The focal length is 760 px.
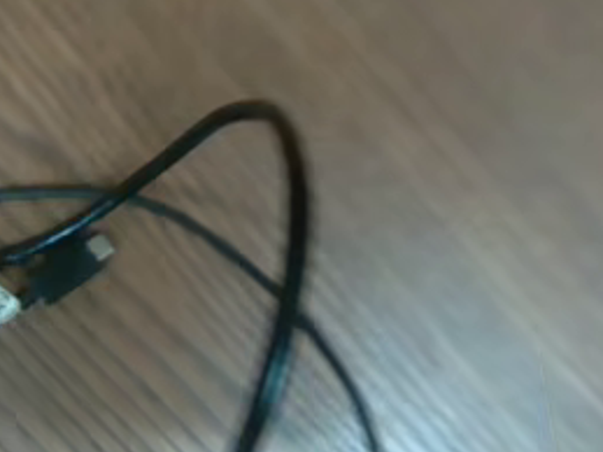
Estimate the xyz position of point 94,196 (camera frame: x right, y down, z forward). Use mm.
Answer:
(-66, -9, 238)

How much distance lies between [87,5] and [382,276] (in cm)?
12.9

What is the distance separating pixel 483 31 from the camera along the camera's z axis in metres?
0.26

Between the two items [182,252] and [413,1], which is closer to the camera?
[182,252]

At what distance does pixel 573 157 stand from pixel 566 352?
0.07 metres

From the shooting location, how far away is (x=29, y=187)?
0.23m

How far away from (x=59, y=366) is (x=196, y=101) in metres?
0.10

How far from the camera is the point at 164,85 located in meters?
0.24

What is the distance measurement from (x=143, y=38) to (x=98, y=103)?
2.5 cm

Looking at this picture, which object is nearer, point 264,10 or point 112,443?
point 112,443

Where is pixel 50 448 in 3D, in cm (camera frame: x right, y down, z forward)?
(-8.0, 7.0, 22.8)

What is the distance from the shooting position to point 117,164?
240mm

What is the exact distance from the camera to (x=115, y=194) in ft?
0.78

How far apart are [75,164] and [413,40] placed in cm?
11.7

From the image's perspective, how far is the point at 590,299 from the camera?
0.26 meters

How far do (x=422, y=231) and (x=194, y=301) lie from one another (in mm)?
78

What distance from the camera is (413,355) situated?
0.818 feet

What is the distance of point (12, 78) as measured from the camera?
9.37 inches

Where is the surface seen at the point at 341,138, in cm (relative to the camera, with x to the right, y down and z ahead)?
(1.2, -2.8, 25.3)

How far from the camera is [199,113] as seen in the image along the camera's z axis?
0.25 metres
